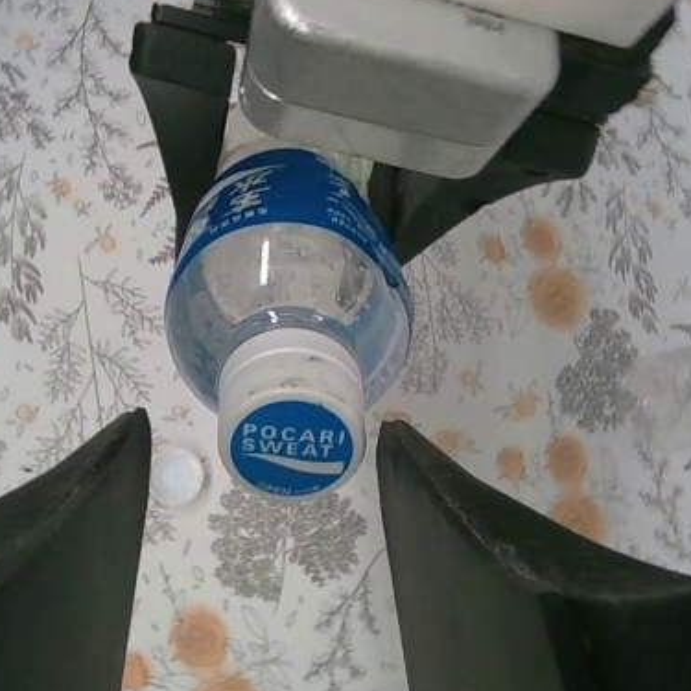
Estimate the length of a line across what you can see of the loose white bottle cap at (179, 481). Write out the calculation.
Actual span ≈ 3.1 cm
Opposite edges: (179, 448), (179, 505)
Span in the image = 505 − 448 = 57 px
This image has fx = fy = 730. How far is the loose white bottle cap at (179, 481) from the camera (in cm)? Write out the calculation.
Distance = focal length × actual span / span in the image = 730 × 3.1 / 57 = 39.7 cm
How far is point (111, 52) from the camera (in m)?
0.448
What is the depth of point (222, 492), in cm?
40.4
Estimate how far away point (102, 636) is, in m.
0.104
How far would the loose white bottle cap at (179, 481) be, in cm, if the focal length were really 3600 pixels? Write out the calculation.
Distance = focal length × actual span / span in the image = 3600 × 3.1 / 57 = 195.8 cm
